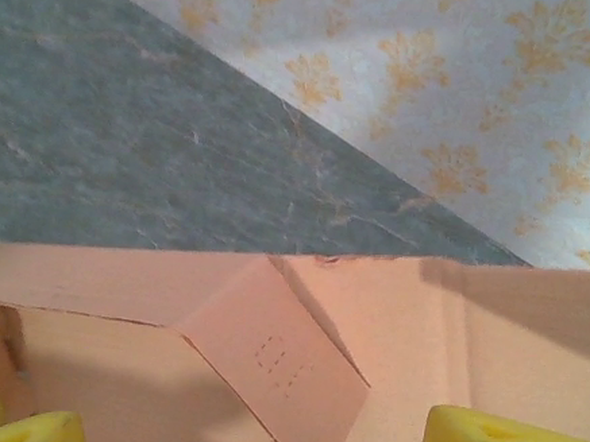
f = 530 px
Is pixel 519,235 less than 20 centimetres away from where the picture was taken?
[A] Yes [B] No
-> [B]
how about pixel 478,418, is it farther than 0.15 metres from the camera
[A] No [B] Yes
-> [A]
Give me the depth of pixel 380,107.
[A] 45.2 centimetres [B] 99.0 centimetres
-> [A]
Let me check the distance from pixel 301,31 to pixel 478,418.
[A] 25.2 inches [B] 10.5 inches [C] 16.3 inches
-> [C]
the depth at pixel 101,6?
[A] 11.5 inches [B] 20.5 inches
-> [B]
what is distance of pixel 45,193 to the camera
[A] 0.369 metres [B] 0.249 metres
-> [A]
